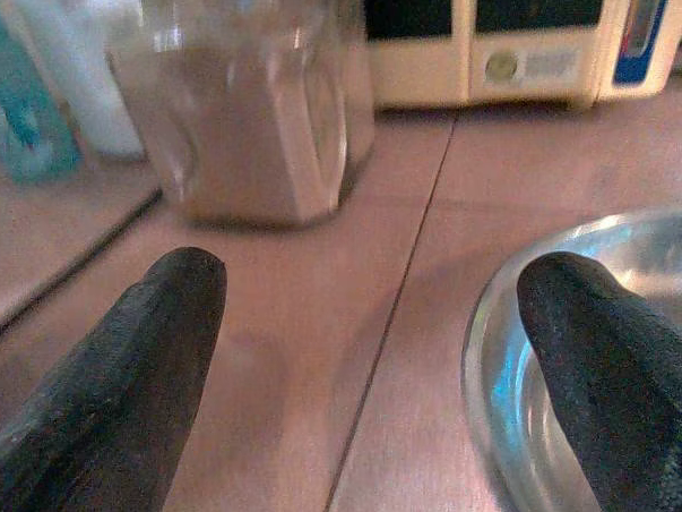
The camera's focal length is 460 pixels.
Q: depth of pixel [239, 468]
[centimeters]
A: About 16.0 centimetres from the camera.
Q: depth of pixel [649, 496]
[centimeters]
A: About 6.1 centimetres from the camera.
Q: depth of pixel [421, 292]
[centimeters]
A: About 21.2 centimetres from the camera.
Q: depth of pixel [549, 342]
[centimeters]
A: About 8.6 centimetres from the camera.
Q: depth of pixel [85, 216]
[centimeters]
A: About 32.5 centimetres from the camera.
Q: depth of pixel [452, 280]
[centimeters]
A: About 21.4 centimetres from the camera.
